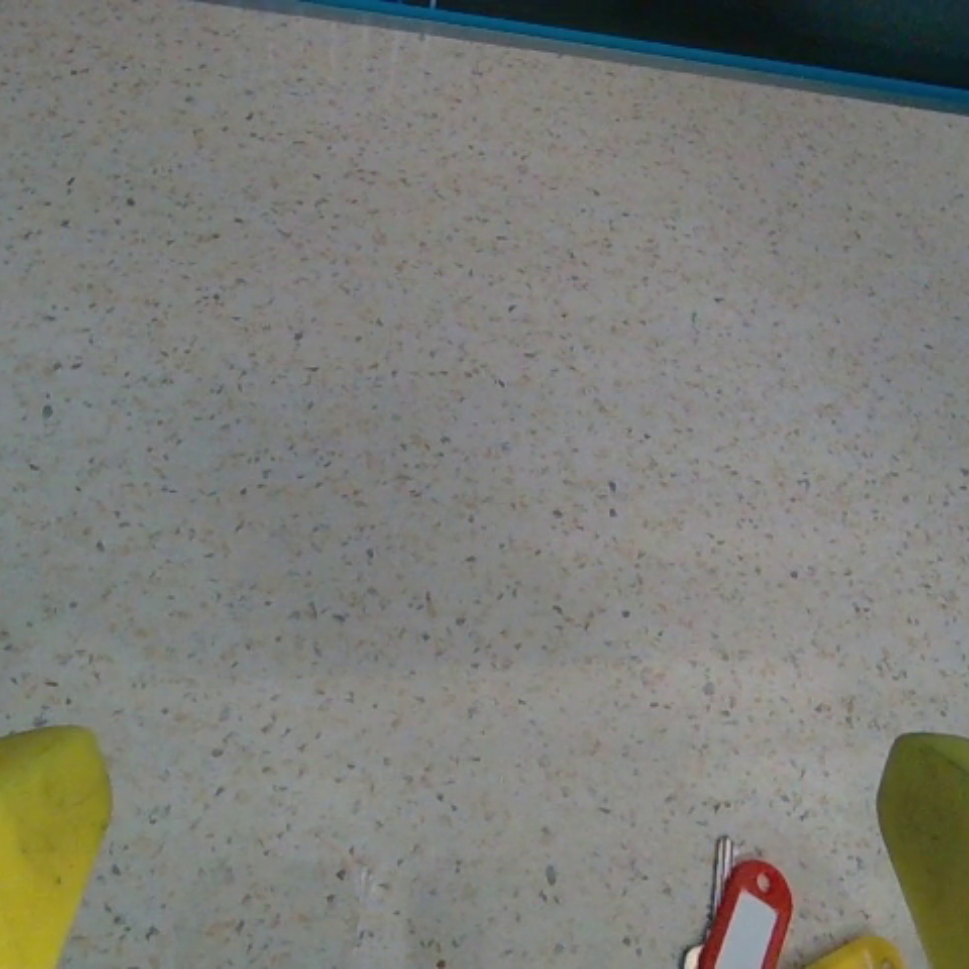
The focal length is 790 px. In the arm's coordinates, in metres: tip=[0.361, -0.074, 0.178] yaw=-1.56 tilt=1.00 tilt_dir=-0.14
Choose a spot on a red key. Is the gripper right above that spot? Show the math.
Red key: at (749, 925)
Where the gripper would land: (372, 859)
Error right in the image ≈ 0.119 m
Error up in the image ≈ -0.017 m
Image right, in the arm's axes = (cos(yaw), sin(yaw)) = (cos(-1.56), sin(-1.56)) = (0.011, -1.000)
Image up, in the arm's axes = (-sin(yaw), cos(yaw)) = (1.000, 0.011)
Move = error right × image right + error up × image up = 0.119 × (0.011, -1.000) + (-0.017) × (1.000, 0.011) = (-0.016, -0.119) m
Target = tip + move = (0.361, -0.074) + (-0.016, -0.119) = (0.345, -0.193) m
Length of the move = √((-0.016)² + (-0.119)²) = 0.120 m
Lined up (within 0.02 m)? 0.120 ≥ 0.02, so no
